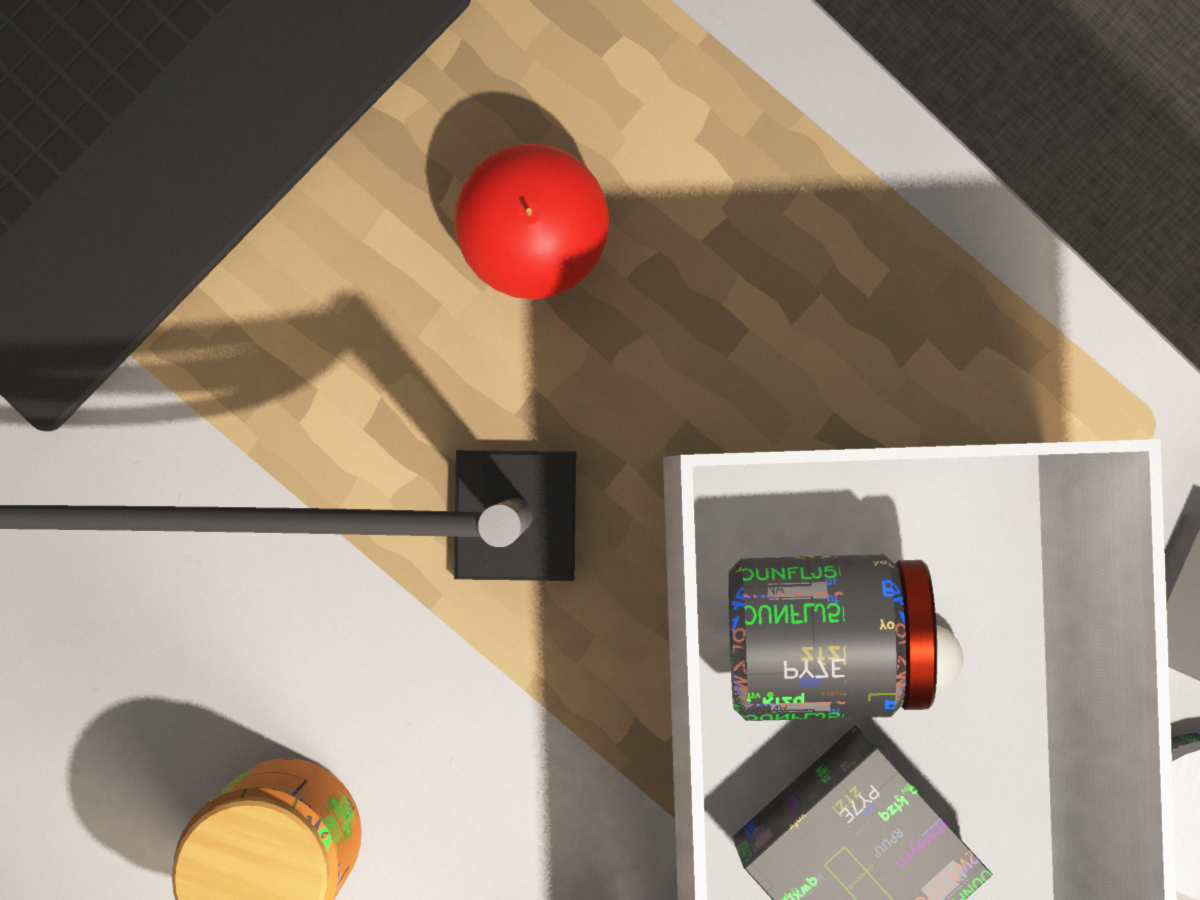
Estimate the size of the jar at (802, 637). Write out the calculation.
Physical size ≈ 9.7 cm
Endpoints: (729, 640), (936, 634)
Apparent size = √((936 − 729)² + (640 − 634)²) = 207 px
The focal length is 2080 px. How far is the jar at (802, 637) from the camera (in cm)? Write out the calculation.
Distance = focal length × physical size / apparent size = 2080 × 9.7 / 207 = 97.5 cm
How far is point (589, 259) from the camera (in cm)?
103.5
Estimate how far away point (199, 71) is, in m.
1.07
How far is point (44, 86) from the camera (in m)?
1.07
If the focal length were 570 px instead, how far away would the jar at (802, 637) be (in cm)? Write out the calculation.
Distance = focal length × physical size / apparent size = 570 × 9.7 / 207 = 26.7 cm
